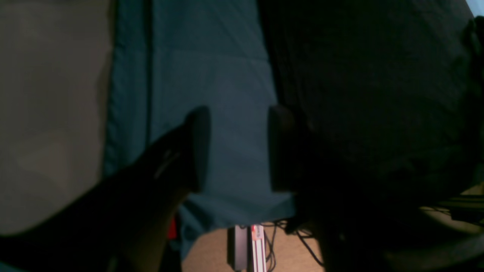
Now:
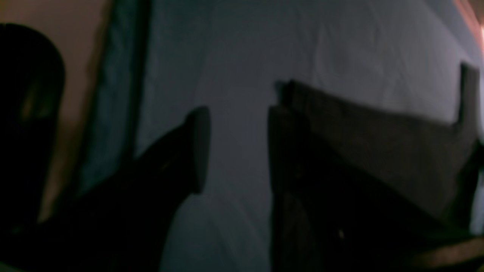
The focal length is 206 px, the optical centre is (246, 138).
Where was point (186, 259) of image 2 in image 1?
[197, 30]
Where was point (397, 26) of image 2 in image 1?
out of view
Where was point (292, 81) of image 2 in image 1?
out of view
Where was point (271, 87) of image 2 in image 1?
out of view
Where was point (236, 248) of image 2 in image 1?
[234, 35]
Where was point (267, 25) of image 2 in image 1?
out of view
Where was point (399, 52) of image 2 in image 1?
out of view
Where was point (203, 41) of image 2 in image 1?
out of view
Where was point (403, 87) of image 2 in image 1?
out of view
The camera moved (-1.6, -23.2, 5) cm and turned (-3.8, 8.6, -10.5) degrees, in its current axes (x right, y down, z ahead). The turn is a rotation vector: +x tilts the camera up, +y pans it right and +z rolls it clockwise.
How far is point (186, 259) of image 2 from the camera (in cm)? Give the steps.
Match in image 1: (197, 30)
Lens distortion: small
Without the rotation = (197, 30) rotated by (3.8, -8.6, 10.5) degrees = (184, -4)
Parallax in y = -4 - 259 = -263 px
Pixels from centre = -4 - 138 = -142 px
Depth = (focal length · move down - pixels from centre · move ahead) / parallax = (206 · (-23.2) - (-142) · 5) / (-263) = (-4779.2 - (-710)) / (-263) = -4069.2 / (-263) = 15.5 cm
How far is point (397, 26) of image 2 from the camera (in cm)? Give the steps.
Match in image 1: out of view, so can't triangulate
Estimated depth ≈ 28.8 cm
